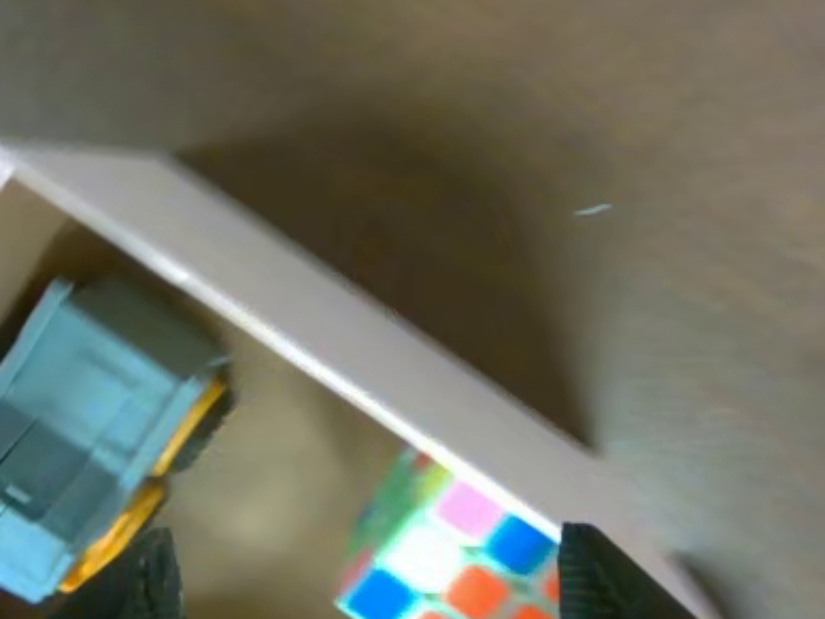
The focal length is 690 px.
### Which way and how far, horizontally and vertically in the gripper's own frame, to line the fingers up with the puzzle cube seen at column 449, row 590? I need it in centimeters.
Right 2.7 cm / down 7.8 cm.

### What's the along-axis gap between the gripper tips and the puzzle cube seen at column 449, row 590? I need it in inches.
2.8 in.

